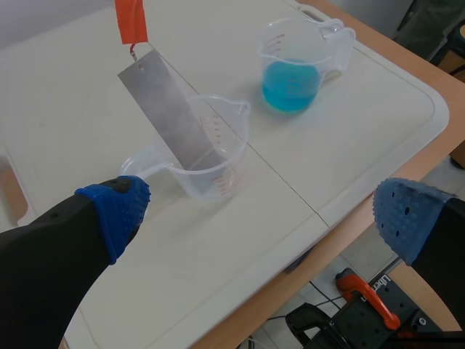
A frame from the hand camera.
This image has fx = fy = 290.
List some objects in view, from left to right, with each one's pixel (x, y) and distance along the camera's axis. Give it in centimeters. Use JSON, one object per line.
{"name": "white plastic cutting board", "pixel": [67, 120], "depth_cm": 39.3}
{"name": "metal plate", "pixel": [148, 79], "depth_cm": 26.3}
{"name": "blue liquid", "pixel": [286, 86], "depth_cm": 35.4}
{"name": "clear plastic measuring cup", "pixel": [296, 54], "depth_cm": 39.9}
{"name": "orange clamp handle", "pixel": [348, 284], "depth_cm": 49.0}

